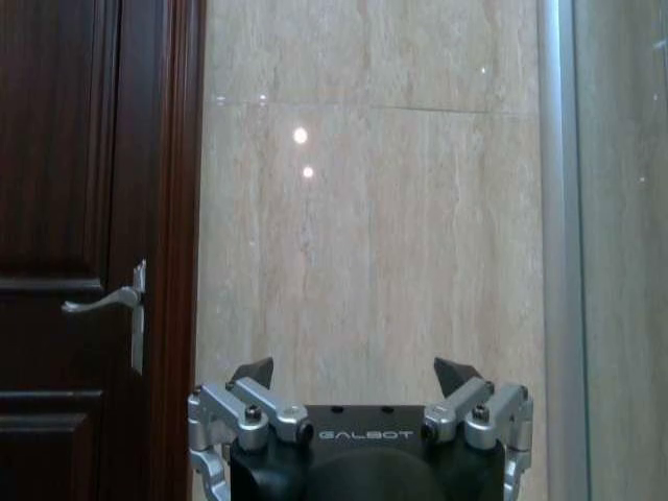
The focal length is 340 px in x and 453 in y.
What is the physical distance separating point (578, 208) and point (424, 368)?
0.900 ft

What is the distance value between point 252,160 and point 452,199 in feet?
0.99

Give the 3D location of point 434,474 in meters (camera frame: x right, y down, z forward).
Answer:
(0.033, 0.056, 0.115)

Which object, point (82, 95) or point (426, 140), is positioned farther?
point (82, 95)

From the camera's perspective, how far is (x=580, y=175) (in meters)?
0.47

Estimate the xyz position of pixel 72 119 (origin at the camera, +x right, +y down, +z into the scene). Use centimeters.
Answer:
(-46.3, -17.9, 58.7)

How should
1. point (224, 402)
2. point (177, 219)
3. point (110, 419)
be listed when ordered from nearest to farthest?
point (224, 402)
point (177, 219)
point (110, 419)

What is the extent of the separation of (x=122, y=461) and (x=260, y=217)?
39.1 cm

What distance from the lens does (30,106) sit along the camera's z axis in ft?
1.92

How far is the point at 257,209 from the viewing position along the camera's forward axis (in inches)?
19.43

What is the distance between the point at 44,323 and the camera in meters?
0.57

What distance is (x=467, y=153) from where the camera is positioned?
51.2 cm

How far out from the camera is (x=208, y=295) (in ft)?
1.58

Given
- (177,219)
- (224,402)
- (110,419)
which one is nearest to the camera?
(224,402)

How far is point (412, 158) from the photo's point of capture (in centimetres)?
50.8

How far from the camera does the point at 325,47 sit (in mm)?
513

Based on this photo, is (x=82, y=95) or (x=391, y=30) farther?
(x=82, y=95)

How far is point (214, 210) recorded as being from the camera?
491 mm

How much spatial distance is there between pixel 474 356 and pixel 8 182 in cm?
79.3

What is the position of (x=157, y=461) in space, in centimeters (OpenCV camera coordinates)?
(-24.2, 20.6, 45.0)

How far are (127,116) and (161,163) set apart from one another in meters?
0.18

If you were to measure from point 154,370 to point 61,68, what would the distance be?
45.4cm

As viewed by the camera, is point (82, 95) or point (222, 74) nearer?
point (222, 74)
